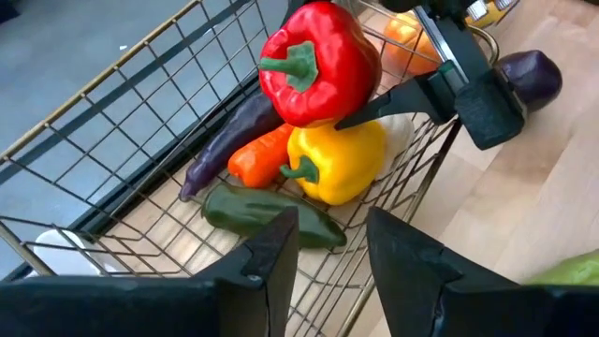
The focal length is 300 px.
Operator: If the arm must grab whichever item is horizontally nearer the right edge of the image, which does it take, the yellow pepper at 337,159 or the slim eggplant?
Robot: the yellow pepper
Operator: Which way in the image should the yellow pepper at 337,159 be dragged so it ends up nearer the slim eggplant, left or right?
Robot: left
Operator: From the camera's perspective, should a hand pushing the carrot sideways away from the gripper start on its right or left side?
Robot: right
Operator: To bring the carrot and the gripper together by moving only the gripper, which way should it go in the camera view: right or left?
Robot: left
